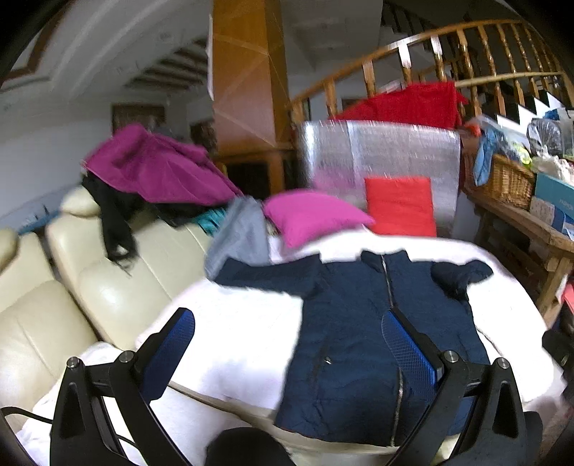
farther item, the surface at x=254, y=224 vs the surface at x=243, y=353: surface at x=254, y=224
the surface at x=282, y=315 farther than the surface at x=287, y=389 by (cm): 20
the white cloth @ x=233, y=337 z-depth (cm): 50
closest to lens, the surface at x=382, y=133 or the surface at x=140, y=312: surface at x=140, y=312
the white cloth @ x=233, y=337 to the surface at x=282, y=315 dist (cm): 14
